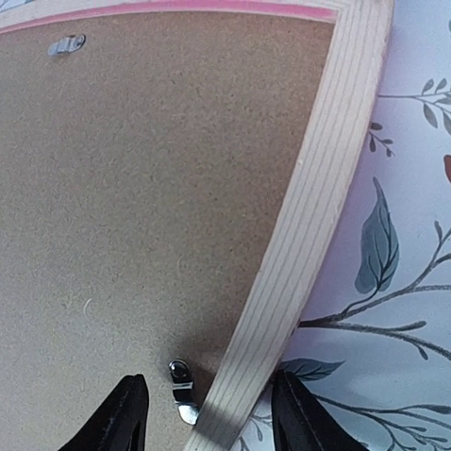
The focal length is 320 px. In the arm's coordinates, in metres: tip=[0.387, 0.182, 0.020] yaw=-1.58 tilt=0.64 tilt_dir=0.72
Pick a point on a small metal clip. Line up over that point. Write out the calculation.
Small metal clip: at (181, 377)
Where the gripper would land: (210, 387)
Error right in the picture: about -0.014 m
Error up in the picture: about -0.001 m
Picture right, in the arm's axes = (cos(yaw), sin(yaw)) = (cos(-1.58), sin(-1.58)) = (-0.009, -1.000)
Picture up, in the arm's axes = (-sin(yaw), cos(yaw)) = (1.000, -0.009)
Move = error right * picture right + error up * picture up = -0.014 * (-0.009, -1.000) + (-0.001) * (1.000, -0.009) = (-0.001, 0.014) m
Goal = tip + move = (0.387, 0.182) + (-0.001, 0.014) = (0.386, 0.196) m
Length of the move = sqrt((-0.001)^2 + 0.014^2) = 0.014 m
Lined up to begin with (within 0.02 m)? 0.014 < 0.02, so yes
